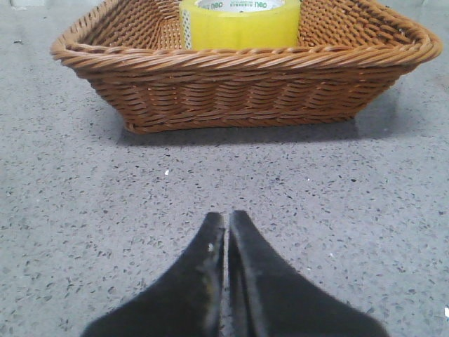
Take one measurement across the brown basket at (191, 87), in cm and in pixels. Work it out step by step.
True size ≈ 20.2 cm
Opposite edges: (68, 66), (416, 66)
Size in the image = 416 − 68 = 348 px
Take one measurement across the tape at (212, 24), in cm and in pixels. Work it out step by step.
True size ≈ 10.2 cm
Opposite edges: (181, 24), (298, 24)
Size in the image = 298 − 181 = 117 px
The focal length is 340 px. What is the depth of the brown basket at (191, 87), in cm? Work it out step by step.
Distance = focal length × true size / size in the image = 340 × 20.2 / 348 = 19.7 cm
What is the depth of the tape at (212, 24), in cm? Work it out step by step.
Distance = focal length × true size / size in the image = 340 × 10.2 / 117 = 29.6 cm
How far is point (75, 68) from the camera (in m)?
0.197
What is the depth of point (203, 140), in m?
0.248
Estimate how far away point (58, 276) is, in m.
0.157
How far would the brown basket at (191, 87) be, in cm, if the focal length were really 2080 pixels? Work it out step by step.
Distance = focal length × true size / size in the image = 2080 × 20.2 / 348 = 120.7 cm
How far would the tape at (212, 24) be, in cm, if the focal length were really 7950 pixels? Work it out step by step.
Distance = focal length × true size / size in the image = 7950 × 10.2 / 117 = 693.1 cm
